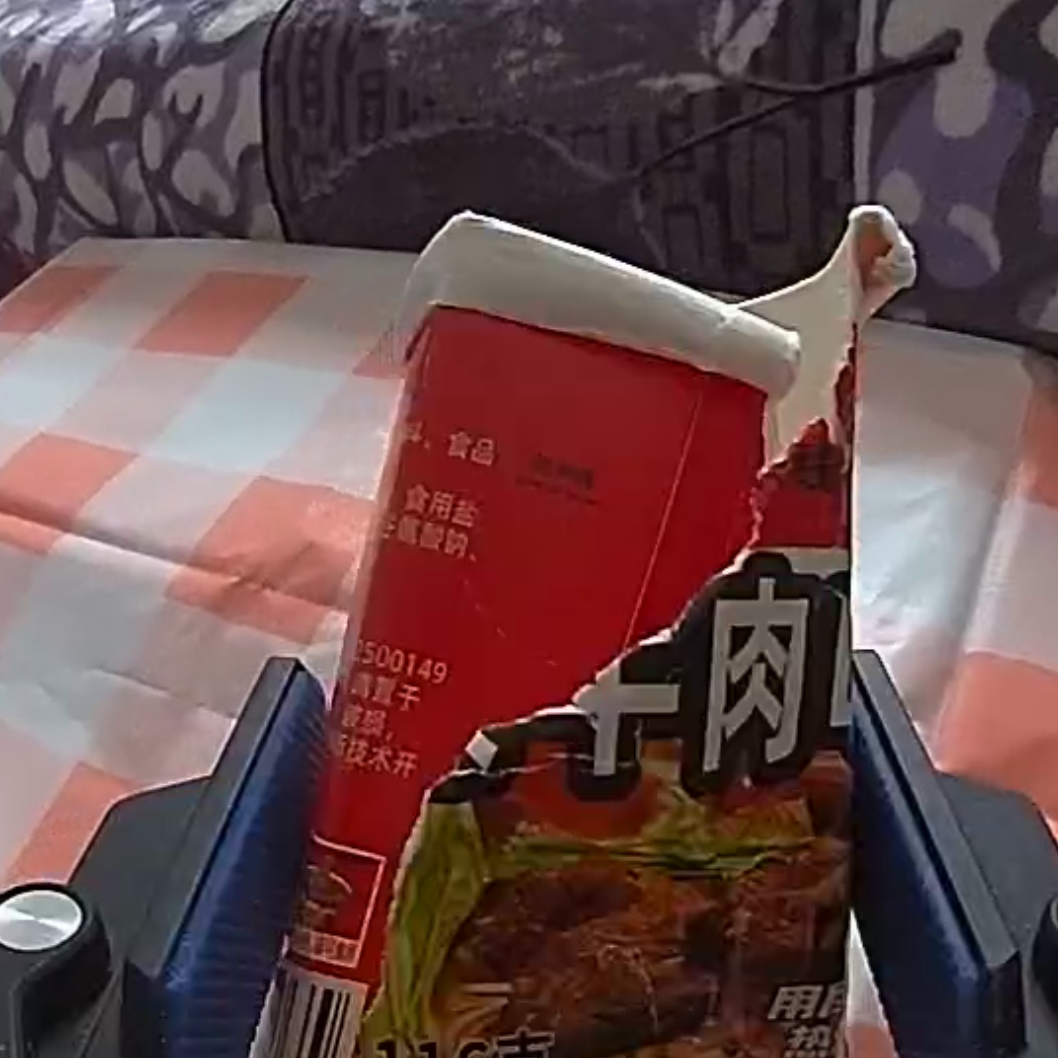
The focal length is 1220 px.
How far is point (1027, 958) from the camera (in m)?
0.072
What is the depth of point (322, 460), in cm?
39.1
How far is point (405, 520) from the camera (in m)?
0.107
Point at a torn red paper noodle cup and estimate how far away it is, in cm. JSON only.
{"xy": [573, 912], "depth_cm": 8.9}
